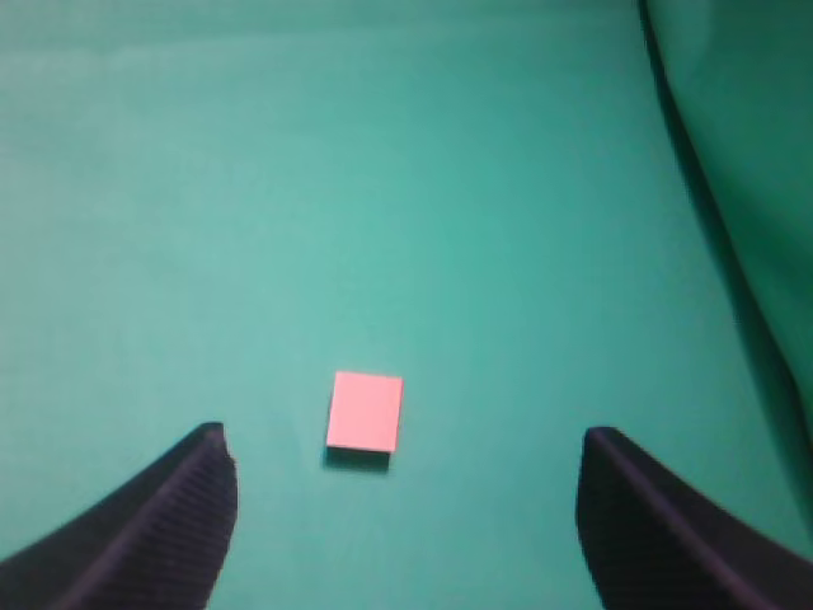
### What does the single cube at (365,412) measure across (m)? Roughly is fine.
0.03 meters.

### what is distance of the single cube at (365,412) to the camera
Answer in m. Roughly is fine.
0.26 meters.

